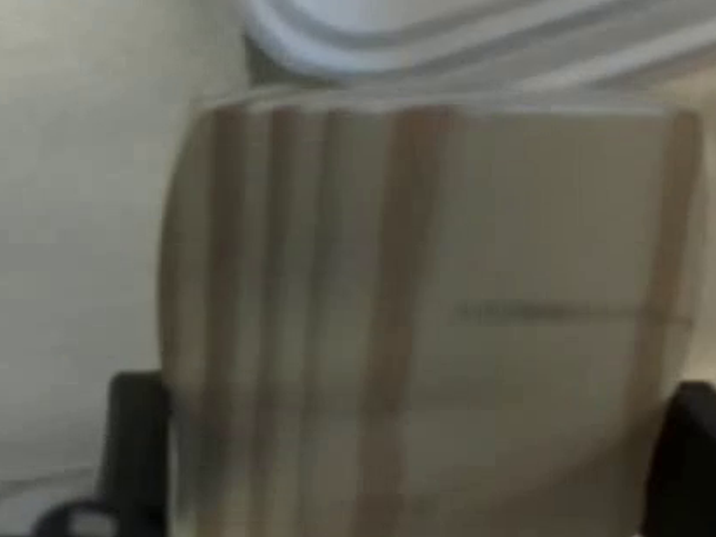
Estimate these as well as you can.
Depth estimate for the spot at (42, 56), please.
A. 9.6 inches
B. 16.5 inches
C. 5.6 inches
A
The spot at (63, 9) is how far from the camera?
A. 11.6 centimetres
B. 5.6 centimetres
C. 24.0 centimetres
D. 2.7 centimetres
C
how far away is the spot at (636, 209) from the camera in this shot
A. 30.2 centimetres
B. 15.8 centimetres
B
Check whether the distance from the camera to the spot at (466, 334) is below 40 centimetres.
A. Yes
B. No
A
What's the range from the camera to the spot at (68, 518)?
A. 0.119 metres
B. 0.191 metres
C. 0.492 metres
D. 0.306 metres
A
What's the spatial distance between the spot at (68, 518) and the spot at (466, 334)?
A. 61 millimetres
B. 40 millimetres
A
